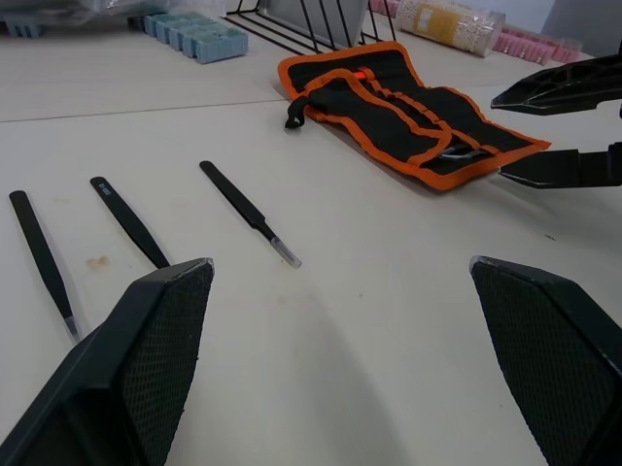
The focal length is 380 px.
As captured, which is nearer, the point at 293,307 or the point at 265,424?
the point at 265,424

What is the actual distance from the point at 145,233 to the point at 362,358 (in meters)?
0.125

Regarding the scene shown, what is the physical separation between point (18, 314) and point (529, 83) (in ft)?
0.929

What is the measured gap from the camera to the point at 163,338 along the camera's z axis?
70 mm

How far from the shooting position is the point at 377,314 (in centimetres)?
18.3

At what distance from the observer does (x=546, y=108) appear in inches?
8.51

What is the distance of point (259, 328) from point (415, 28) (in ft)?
1.897

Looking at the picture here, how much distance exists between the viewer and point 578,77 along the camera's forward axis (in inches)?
8.18

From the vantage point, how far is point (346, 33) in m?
0.465

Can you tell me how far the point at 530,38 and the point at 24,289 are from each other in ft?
2.453

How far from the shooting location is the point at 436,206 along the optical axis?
10.16 inches

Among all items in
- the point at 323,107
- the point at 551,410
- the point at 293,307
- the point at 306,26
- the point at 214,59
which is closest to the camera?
the point at 551,410

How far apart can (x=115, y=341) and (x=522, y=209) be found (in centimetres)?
27.6

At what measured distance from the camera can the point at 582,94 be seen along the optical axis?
0.206 meters

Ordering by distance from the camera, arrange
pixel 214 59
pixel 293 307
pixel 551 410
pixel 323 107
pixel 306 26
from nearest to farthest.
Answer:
pixel 551 410
pixel 293 307
pixel 323 107
pixel 214 59
pixel 306 26

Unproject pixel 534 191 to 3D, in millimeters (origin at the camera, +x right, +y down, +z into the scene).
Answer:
(171, -30, 288)

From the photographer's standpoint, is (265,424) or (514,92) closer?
(265,424)

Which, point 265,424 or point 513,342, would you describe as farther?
point 265,424

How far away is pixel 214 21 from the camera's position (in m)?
0.438

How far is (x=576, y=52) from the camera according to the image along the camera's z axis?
614 mm

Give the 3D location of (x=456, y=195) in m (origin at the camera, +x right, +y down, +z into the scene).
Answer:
(0.104, -0.025, 0.270)

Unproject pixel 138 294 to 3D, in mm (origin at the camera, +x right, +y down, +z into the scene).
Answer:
(-32, 12, 72)
